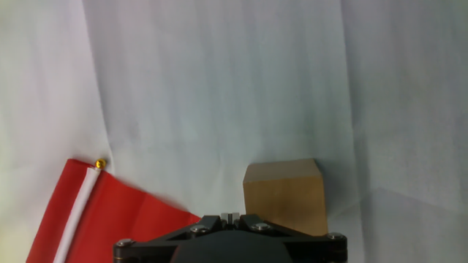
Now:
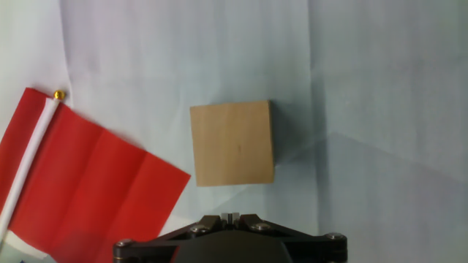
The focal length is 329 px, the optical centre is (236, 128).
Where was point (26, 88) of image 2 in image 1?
[68, 159]
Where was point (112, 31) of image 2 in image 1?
[150, 97]
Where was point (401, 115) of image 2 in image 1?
[446, 168]
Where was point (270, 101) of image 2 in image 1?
[315, 161]
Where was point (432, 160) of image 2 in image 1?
out of view
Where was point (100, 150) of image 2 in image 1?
[144, 214]
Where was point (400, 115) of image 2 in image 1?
[445, 168]
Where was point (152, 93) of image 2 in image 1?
[193, 156]
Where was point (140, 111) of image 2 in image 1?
[182, 174]
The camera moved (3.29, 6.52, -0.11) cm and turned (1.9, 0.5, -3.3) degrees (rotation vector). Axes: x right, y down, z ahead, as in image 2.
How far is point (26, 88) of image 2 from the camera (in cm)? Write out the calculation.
Same point in image 1: (68, 159)
Lens distortion: small
With the camera's turn undone = (68, 159) rotated by (-1.9, -0.5, 3.3) degrees = (62, 160)
Disparity in y = 160 - 88 = 72 px
Pixels from centre = 160 - 128 = 32 px
Depth = (focal length × move down - pixels from centre × move ahead) / disparity = (329 × 6.52 - 32 × (-0.11)) / 72 = (2145.08 - (-3.52)) / 72 = 2148.6 / 72 = 29.8 cm
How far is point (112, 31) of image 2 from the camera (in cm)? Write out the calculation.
Same point in image 1: (150, 97)
Lens distortion: small
With the camera's turn undone = (150, 97) rotated by (-1.9, -0.5, 3.3) degrees = (149, 103)
Disparity in y = 103 - 31 = 72 px
Pixels from centre = 103 - 128 = -25 px
Depth = (focal length × move down - pixels from centre × move ahead) / disparity = (329 × 6.52 - (-25) × (-0.11)) / 72 = (2145.08 - 2.75) / 72 = 2142.33 / 72 = 29.8 cm
